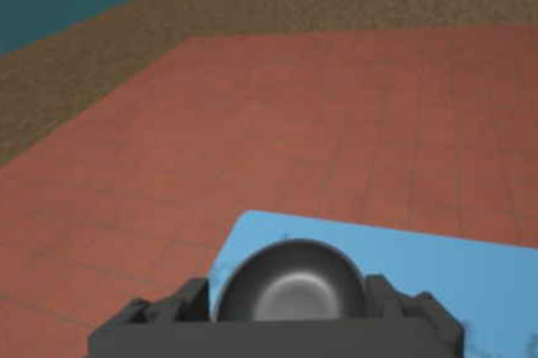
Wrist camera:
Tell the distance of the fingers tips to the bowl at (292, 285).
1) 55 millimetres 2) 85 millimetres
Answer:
1
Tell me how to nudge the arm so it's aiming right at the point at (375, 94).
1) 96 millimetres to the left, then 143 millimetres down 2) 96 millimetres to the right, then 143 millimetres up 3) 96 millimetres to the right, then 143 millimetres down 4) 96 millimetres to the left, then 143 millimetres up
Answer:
2
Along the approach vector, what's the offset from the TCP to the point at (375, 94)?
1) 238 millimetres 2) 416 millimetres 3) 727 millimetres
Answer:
1
